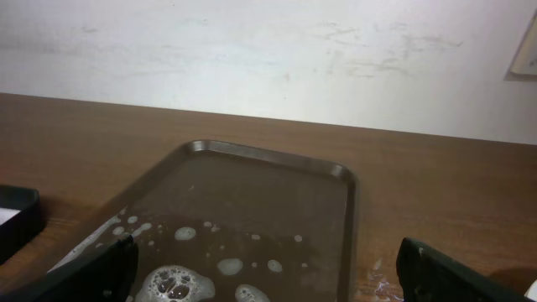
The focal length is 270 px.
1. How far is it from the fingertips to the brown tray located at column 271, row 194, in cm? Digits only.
29.7
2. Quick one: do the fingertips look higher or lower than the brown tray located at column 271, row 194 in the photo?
lower
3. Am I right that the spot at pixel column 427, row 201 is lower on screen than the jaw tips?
no
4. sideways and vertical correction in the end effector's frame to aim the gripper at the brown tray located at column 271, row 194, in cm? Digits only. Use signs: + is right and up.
(0.6, -14.8)
